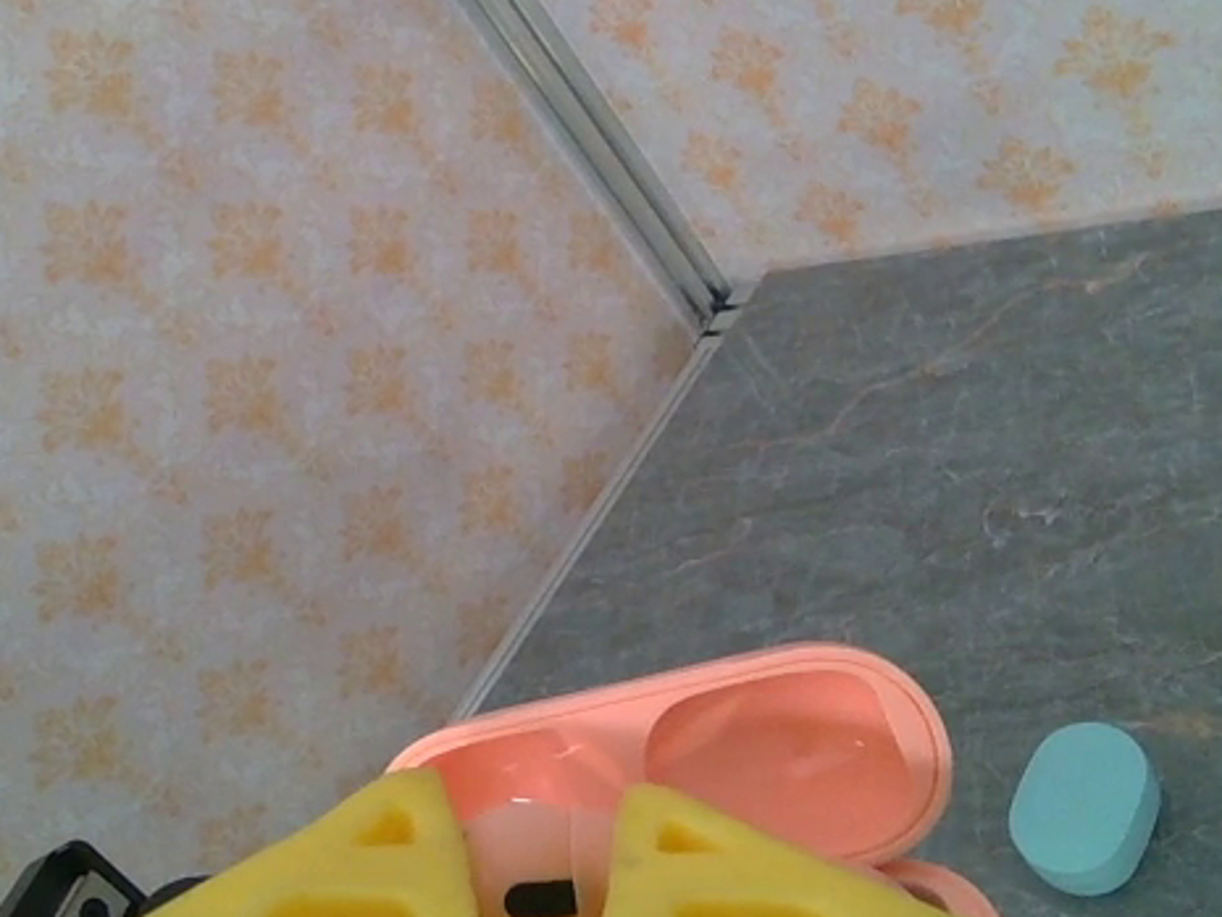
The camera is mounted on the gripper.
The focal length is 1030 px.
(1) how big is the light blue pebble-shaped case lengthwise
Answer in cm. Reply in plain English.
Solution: Roughly 6.1 cm at its longest.
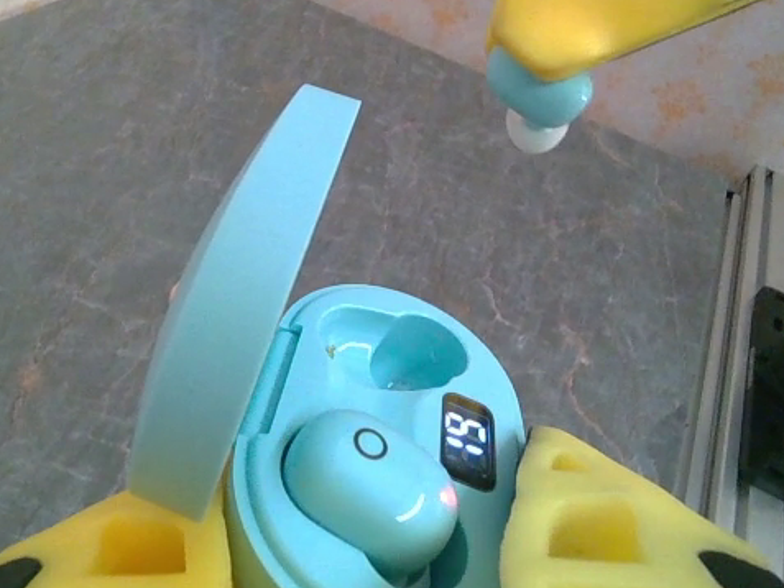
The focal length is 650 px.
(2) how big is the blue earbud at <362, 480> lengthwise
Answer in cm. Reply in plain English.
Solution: Roughly 2.0 cm at its longest.
